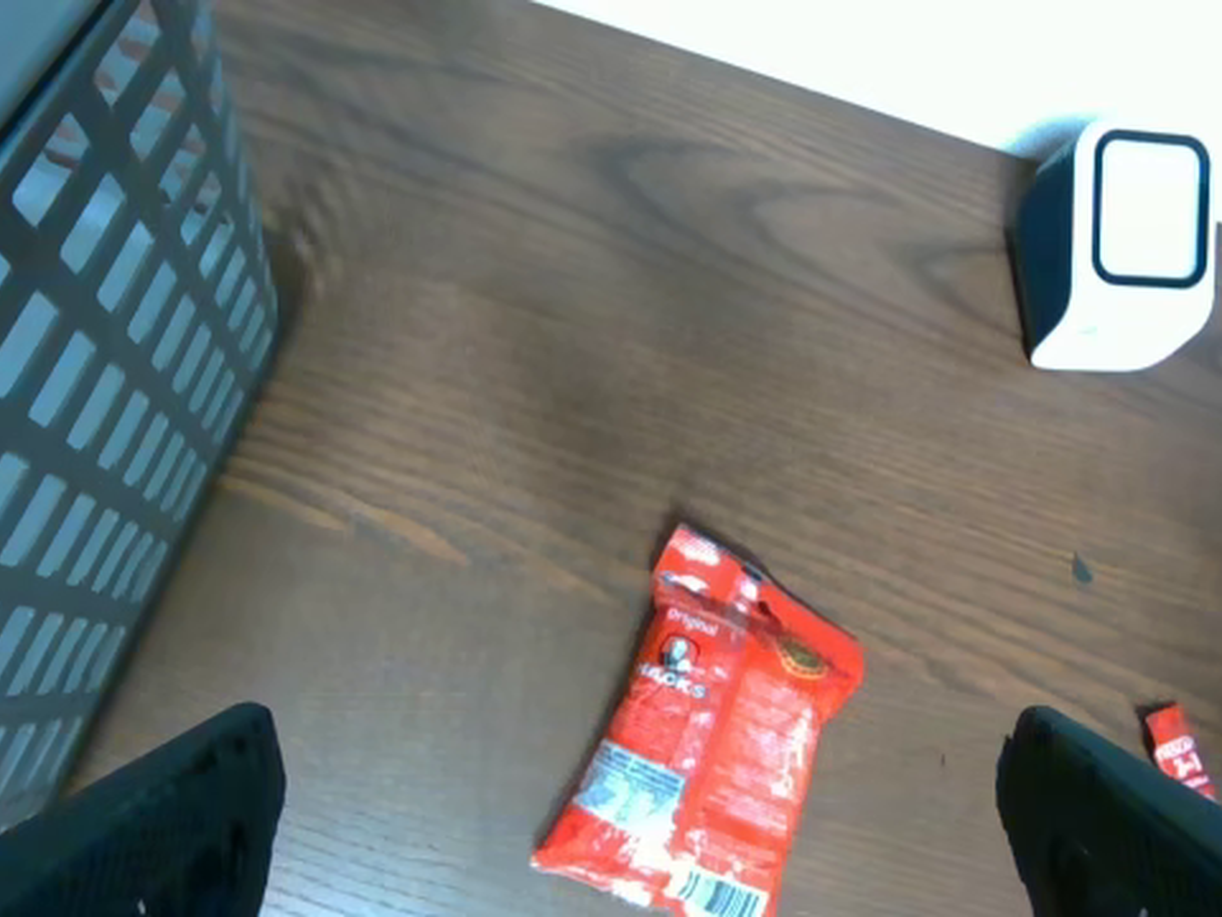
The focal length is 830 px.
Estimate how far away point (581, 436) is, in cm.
44.1
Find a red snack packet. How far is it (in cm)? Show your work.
Pixel: (670, 831)
Opposite edges: (621, 701), (808, 781)
Span in the image = sqrt((808 - 621)**2 + (781 - 701)**2) = 203 px
True span ~ 9.3 cm
Distance = focal length * true span / span in the image = 830 * 9.3 / 203 = 38.0 cm
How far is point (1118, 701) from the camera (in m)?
0.44
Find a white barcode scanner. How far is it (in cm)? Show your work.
Pixel: (1113, 227)
Opposite edges: (1112, 126), (1112, 370)
Span in the image = 370 - 126 = 244 px
True span ~ 13.9 cm
Distance = focal length * true span / span in the image = 830 * 13.9 / 244 = 47.3 cm
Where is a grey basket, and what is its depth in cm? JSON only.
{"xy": [49, 301], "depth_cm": 20.1}
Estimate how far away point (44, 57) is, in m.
0.17
